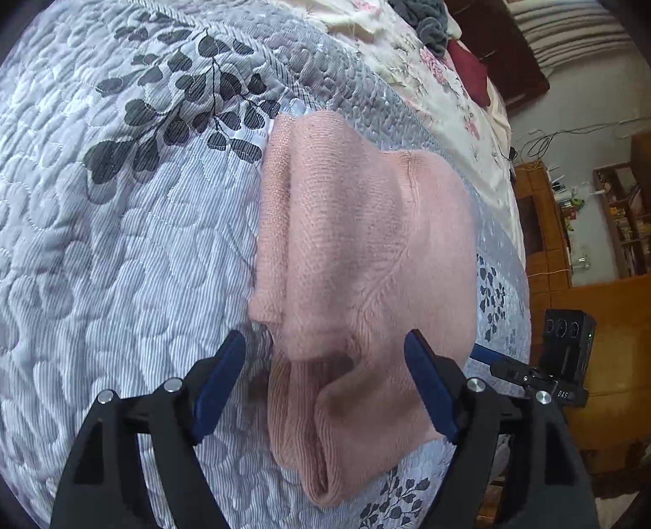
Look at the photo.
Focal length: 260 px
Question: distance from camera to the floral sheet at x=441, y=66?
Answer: Approx. 61.8 centimeters.

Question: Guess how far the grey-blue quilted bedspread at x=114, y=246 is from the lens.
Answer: Approx. 10.2 centimeters.

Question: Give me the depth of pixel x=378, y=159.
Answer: Approx. 19.0 centimeters.

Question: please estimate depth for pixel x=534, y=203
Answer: Approx. 161.7 centimeters.

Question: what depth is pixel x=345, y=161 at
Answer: Approx. 15.4 centimeters.

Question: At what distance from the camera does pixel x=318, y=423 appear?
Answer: Approx. 13.1 centimeters.

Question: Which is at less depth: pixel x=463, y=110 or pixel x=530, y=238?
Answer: Pixel x=463, y=110.

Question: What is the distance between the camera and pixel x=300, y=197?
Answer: Approx. 14.1 centimeters.

